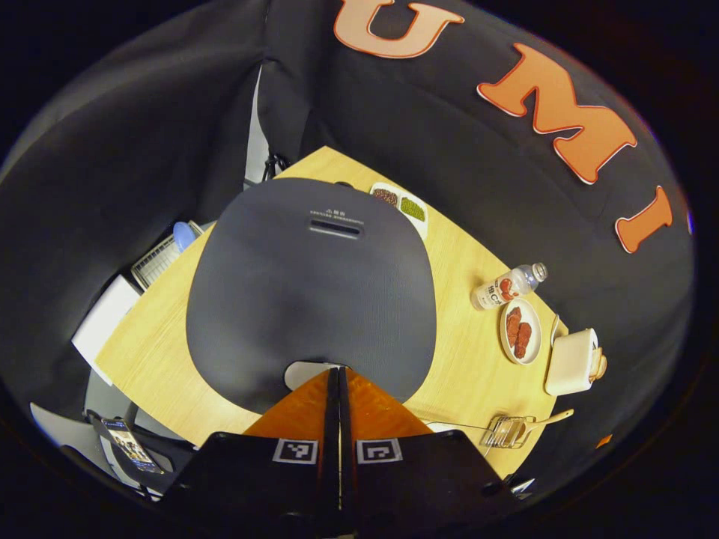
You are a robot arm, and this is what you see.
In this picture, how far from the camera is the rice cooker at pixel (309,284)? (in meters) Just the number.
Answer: 0.186
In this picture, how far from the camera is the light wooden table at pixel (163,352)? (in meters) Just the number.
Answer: 0.273
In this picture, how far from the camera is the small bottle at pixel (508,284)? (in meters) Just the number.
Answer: 0.424
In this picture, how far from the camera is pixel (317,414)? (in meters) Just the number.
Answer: 0.085
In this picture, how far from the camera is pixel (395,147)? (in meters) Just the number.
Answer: 0.567
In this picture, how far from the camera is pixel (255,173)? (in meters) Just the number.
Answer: 1.008
